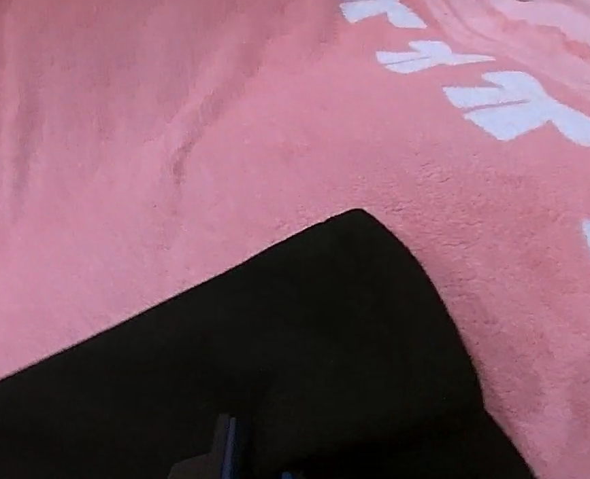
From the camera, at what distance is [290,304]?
0.486 ft

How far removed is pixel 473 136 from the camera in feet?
0.720

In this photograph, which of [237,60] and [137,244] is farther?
[237,60]

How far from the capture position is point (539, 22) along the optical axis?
1.260ft

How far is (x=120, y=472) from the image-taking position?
122mm

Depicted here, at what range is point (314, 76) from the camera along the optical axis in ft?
1.219

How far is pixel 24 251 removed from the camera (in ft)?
1.061

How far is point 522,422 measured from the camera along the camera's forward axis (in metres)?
0.117

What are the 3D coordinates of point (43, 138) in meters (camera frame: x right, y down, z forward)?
(-0.259, -0.120, 0.383)

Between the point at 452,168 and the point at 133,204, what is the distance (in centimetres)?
22.2

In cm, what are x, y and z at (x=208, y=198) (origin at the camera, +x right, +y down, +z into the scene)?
(-5.5, -2.8, 26.9)

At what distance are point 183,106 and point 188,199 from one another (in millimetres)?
151

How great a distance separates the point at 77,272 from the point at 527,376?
270 mm

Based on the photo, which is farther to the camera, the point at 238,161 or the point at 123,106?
the point at 123,106

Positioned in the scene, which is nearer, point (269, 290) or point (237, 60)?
point (269, 290)

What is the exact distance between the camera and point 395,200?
20.3 centimetres

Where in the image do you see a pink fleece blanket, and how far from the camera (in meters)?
(135, 162), 0.348 meters

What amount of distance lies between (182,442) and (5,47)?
1.667 ft
